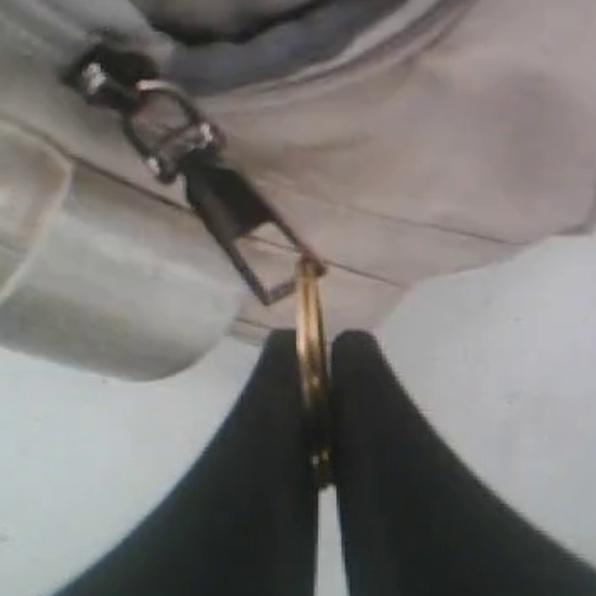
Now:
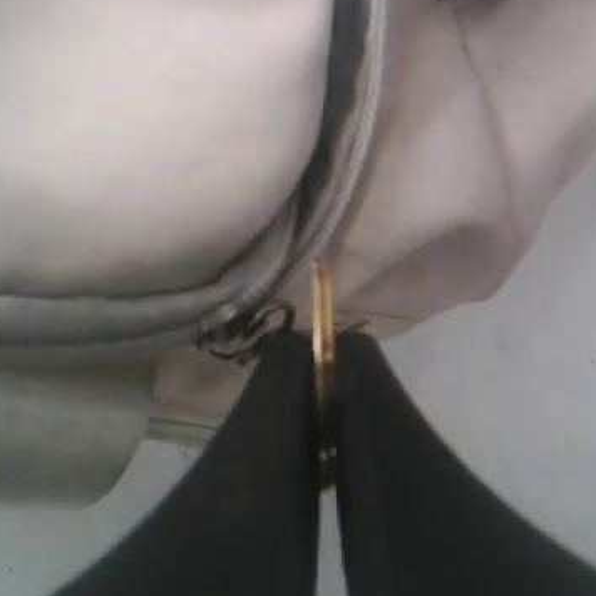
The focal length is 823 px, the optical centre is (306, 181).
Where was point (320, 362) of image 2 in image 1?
on the gripper
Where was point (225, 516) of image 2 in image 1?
on the gripper
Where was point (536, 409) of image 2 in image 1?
out of view
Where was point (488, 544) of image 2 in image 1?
on the gripper
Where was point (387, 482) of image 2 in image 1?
on the gripper
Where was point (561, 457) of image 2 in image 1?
out of view
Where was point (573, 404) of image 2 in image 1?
out of view
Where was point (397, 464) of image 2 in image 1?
on the gripper
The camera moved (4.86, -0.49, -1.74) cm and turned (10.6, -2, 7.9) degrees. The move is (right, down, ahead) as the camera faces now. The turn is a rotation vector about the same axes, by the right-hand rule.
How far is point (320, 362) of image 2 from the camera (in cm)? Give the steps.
Same point in image 1: it moves with the camera, so can't triangulate
Depth by eye ≈ 10.6 cm
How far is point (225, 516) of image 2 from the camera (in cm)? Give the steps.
Same point in image 1: it moves with the camera, so can't triangulate
Depth by eye ≈ 7.4 cm
